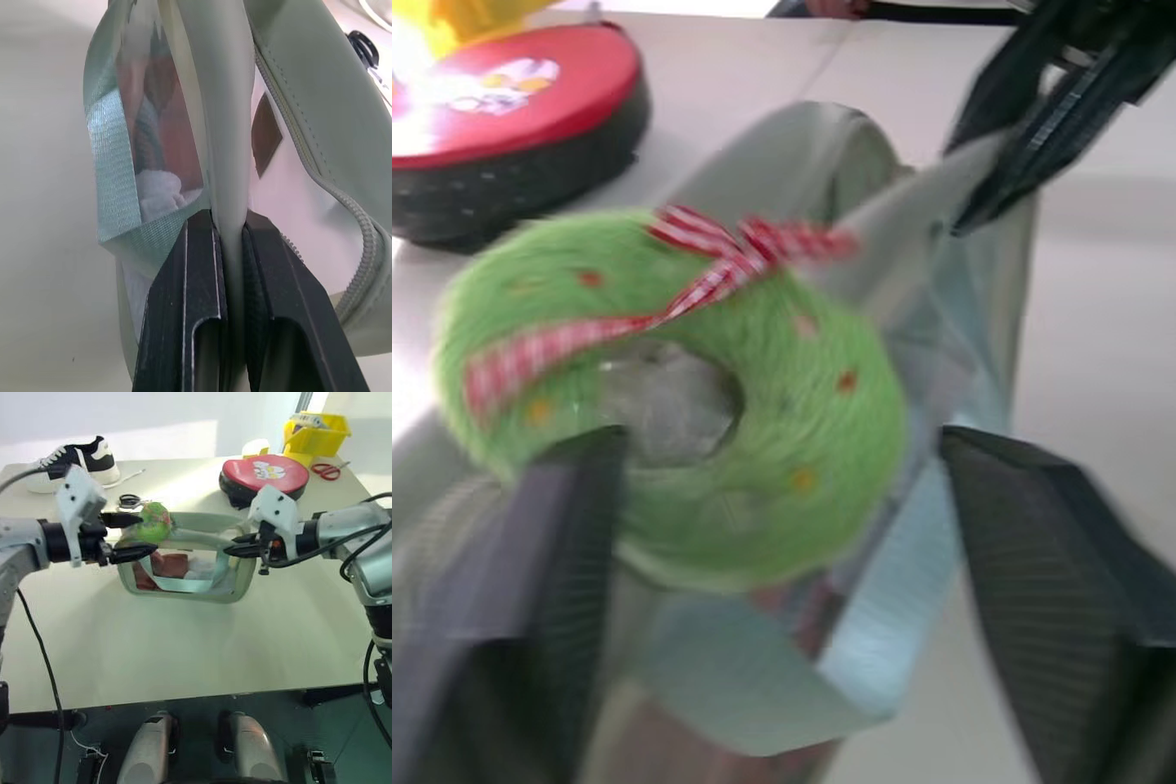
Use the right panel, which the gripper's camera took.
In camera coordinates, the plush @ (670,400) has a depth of 121 millimeters.
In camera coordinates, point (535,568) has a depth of 63 millimeters.
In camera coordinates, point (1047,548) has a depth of 73 millimeters.
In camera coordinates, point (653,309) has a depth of 119 millimeters.
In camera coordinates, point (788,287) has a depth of 120 millimeters.
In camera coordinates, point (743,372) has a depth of 120 millimeters.
